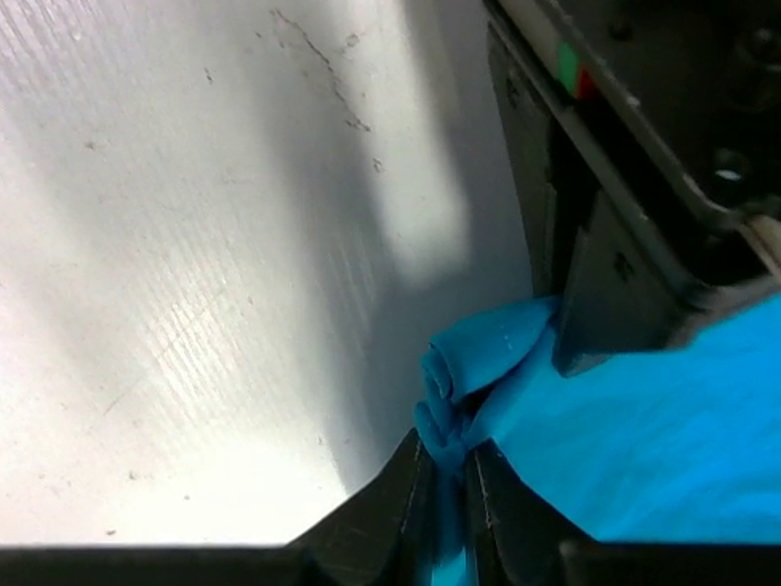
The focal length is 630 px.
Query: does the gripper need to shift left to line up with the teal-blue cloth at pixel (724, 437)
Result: No
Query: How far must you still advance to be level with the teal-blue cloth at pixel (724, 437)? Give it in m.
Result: 0.043m
